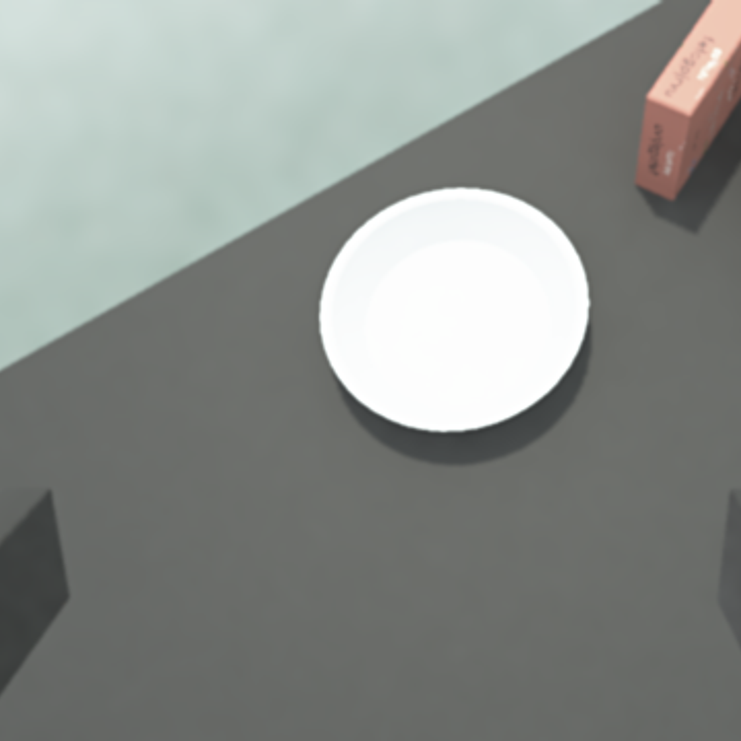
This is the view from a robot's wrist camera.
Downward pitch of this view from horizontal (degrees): 65 degrees
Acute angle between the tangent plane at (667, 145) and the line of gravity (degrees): 0 degrees
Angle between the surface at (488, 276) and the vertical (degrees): 90 degrees
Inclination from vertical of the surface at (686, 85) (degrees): 90 degrees
